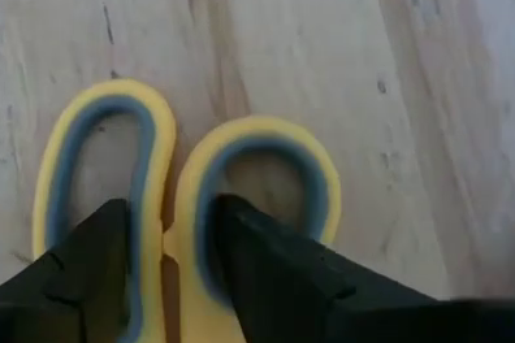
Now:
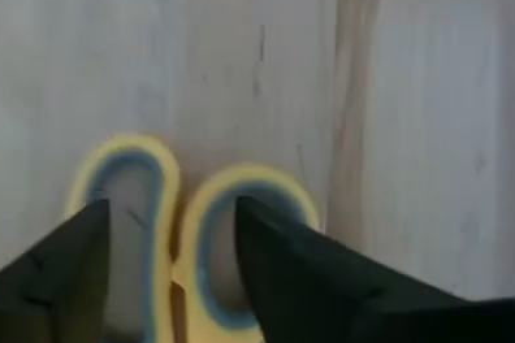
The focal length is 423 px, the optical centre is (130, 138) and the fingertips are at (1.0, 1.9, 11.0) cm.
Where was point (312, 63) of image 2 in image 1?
[167, 27]
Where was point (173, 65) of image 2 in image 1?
[17, 75]
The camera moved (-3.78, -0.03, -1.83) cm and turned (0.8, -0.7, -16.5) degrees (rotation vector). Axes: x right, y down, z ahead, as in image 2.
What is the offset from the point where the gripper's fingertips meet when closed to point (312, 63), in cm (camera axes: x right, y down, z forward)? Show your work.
In image 1: (167, 27)
Lens distortion: small
With the camera's turn undone = (167, 27) rotated by (-0.8, 0.7, 16.5) degrees = (201, 49)
Disparity in x = 201 - 312 = -111 px
Pixels from centre = 201 - 130 = 71 px
Depth = (focal length * move right - pixels from centre * move ahead) / disparity = (423 * (-3.78) - 71 * (-1.83)) / (-111) = (-1598.94 - (-129.93)) / (-111) = -1469.01 / (-111) = 13.2 cm
Right of the camera = (x - centre x) * depth / focal length = (312 - 130) * 13.2 / 423 = 5.7 cm
Down from the camera = (y - centre y) * depth / focal length = (63 - 138) * 13.2 / 423 = -2.3 cm
From the fingertips = (right, down, depth) - fingertips = (5.7, -2.3, 13.2) - (1.0, 1.9, 11.0) = (4.7, -4.2, 2.2) cm
If I closed now, would that point be between the fingertips? no
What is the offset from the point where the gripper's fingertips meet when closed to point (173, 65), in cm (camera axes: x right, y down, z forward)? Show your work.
In image 1: (17, 75)
Lens distortion: small
With the camera's turn undone = (17, 75) rotated by (-0.8, 0.7, 16.5) degrees = (44, 53)
Disparity in x = 44 - 173 = -129 px
Pixels from centre = 44 - 130 = -86 px
Depth = (focal length * move right - pixels from centre * move ahead) / disparity = (423 * (-3.78) - (-86) * (-1.83)) / (-129) = (-1598.94 - 157.38) / (-129) = -1756.32 / (-129) = 13.6 cm
Right of the camera = (x - centre x) * depth / focal length = (173 - 130) * 13.6 / 423 = 1.4 cm
Down from the camera = (y - centre y) * depth / focal length = (65 - 138) * 13.6 / 423 = -2.3 cm
From the fingertips = (right, down, depth) - fingertips = (1.4, -2.3, 13.6) - (1.0, 1.9, 11.0) = (0.4, -4.2, 2.6) cm
If I closed now, would that point be between the fingertips? no
